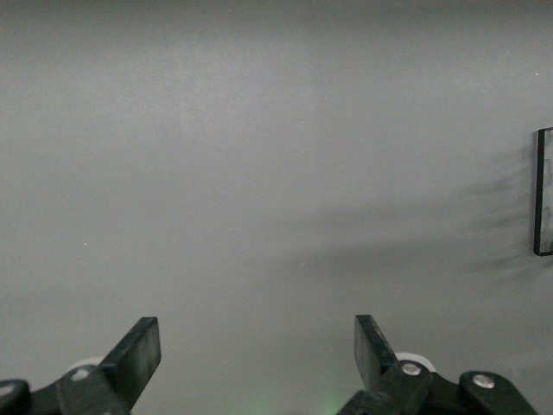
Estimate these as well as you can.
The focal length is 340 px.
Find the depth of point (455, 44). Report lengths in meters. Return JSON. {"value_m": 0.533}
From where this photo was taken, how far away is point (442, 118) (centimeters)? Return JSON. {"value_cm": 55.8}
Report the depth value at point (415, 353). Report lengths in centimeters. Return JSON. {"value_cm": 65.2}
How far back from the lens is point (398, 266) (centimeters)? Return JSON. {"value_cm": 61.3}
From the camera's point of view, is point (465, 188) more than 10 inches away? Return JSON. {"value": true}
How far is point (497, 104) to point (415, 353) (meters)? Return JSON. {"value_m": 0.477}
